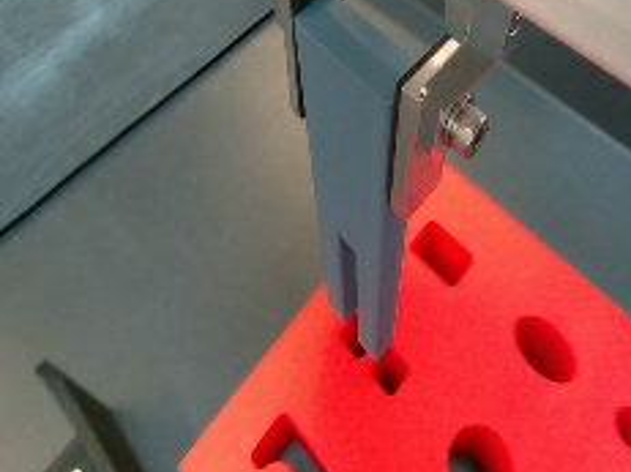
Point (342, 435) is 5.1cm above the table.
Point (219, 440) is 5.1cm above the table.
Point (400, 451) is 5.1cm above the table.
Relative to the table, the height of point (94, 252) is 0.0cm.
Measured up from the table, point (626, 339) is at 5.1cm.
